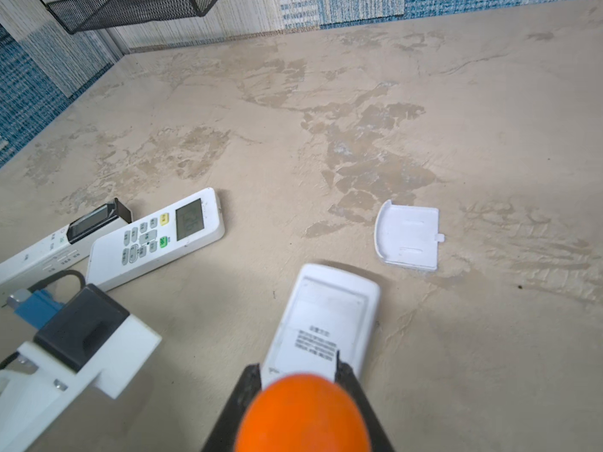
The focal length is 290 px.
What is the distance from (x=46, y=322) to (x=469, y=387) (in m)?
0.216

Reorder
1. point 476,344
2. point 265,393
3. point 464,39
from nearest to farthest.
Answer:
point 265,393 → point 476,344 → point 464,39

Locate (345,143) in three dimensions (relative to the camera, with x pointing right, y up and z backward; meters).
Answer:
(0.044, 0.078, -0.288)

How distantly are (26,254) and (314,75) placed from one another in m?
0.368

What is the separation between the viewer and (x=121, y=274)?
248 mm

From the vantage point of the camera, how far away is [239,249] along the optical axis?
0.249 m

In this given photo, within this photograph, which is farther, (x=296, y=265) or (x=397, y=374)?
(x=296, y=265)

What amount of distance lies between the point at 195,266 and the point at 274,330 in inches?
3.72

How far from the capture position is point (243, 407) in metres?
0.074

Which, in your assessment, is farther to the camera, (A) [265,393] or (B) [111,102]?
(B) [111,102]

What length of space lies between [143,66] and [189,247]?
0.483m

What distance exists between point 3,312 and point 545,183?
0.491m

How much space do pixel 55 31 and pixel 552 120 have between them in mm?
829

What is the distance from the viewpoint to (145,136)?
397 millimetres

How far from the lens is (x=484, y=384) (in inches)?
6.26

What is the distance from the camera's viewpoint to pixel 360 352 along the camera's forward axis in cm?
17.3

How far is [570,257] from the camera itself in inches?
7.16

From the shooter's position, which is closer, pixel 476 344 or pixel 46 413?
pixel 46 413

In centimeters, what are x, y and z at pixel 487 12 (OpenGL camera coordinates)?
(22.6, 24.4, -35.0)

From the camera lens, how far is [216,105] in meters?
0.395

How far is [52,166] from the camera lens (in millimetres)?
422

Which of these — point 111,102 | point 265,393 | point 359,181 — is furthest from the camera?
point 111,102

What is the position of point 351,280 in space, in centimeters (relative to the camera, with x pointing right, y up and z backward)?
(3.3, -3.4, -19.7)
